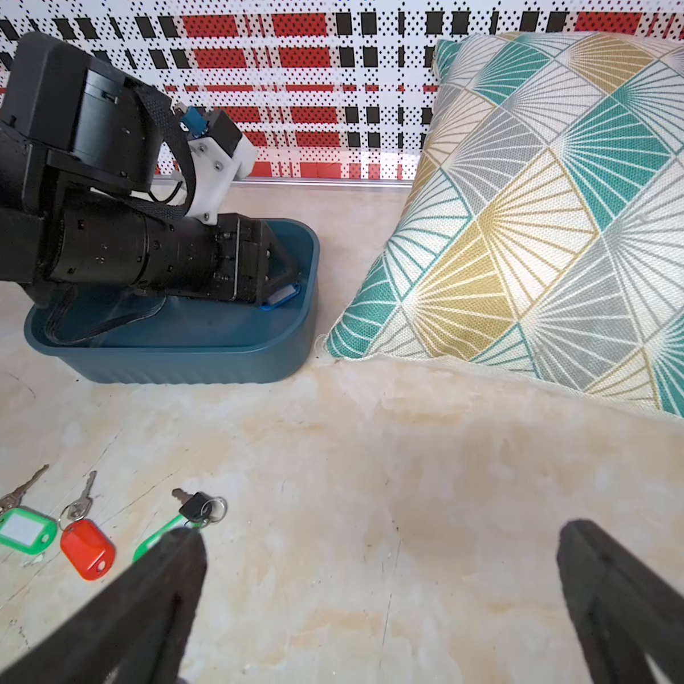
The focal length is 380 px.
To push the red oblong plastic tag @ x=86, y=547 off the farther of the photo's left and right edges, which side of it do I poke, right or left? -> left
Which half of the photo, left or right, would you crop off to keep the bright green plastic tag @ x=26, y=530? -> right
Suppose a check flags an error unless the red oblong plastic tag @ x=86, y=547 sits right of the gripper from the camera's view. Would the check pass? -> no
